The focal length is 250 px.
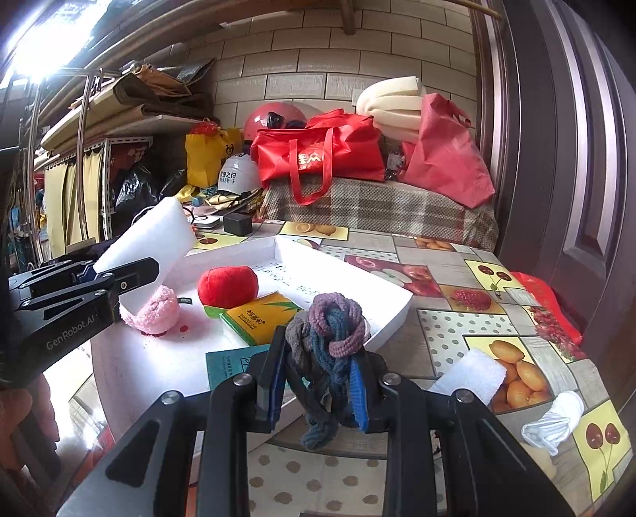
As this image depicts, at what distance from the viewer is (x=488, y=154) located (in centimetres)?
63.7

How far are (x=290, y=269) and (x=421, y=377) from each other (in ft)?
0.822

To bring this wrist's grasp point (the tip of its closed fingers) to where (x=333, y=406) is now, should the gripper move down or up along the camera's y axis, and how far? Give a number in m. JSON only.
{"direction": "down", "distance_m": 0.024}

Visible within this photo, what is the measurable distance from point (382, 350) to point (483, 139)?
0.885 meters

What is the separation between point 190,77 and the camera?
744 millimetres

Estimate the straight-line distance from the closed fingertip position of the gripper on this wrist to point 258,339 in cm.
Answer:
8.9

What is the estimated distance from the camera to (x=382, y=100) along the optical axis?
61.5 cm

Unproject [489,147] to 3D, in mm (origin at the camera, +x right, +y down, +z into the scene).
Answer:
(617, -434, 624)

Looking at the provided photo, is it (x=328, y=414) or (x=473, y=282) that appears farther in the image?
(x=473, y=282)

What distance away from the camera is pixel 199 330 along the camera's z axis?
0.762 ft

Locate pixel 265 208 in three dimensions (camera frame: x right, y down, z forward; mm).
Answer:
(-158, -196, 762)

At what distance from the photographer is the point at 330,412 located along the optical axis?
0.097 m

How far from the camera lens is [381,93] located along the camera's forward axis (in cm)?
60.7

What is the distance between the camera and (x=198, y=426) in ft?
0.209

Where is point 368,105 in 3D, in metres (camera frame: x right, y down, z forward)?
(0.172, -0.529, 0.651)

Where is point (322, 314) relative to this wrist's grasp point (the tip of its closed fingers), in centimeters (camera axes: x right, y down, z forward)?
(0.2, -1.7, -2.4)

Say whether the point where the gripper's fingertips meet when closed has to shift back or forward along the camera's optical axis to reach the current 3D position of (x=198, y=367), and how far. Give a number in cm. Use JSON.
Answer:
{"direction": "forward", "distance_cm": 5.9}

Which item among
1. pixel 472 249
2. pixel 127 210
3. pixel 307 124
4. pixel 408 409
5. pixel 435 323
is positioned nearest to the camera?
pixel 408 409

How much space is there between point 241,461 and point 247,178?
35.23 inches

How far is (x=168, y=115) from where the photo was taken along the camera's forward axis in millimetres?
644

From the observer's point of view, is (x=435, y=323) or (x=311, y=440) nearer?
(x=311, y=440)

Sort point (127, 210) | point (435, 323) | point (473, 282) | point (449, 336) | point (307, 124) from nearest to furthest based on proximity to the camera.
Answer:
1. point (449, 336)
2. point (435, 323)
3. point (473, 282)
4. point (307, 124)
5. point (127, 210)

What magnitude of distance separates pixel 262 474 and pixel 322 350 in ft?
0.347

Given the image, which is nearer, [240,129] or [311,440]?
[311,440]

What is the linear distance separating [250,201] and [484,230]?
0.741 meters

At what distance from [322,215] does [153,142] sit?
99.1cm

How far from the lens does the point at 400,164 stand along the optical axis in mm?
749
